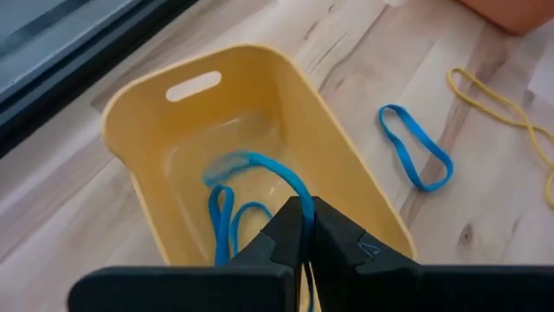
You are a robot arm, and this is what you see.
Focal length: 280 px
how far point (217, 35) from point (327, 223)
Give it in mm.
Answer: Approx. 200 mm
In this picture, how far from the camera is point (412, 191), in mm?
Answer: Approx. 200 mm
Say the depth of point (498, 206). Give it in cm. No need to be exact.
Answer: Approx. 20 cm
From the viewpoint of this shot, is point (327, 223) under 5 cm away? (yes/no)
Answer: No
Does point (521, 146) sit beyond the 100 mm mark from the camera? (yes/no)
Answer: Yes
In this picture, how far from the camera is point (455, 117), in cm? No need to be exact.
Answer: Approx. 23 cm
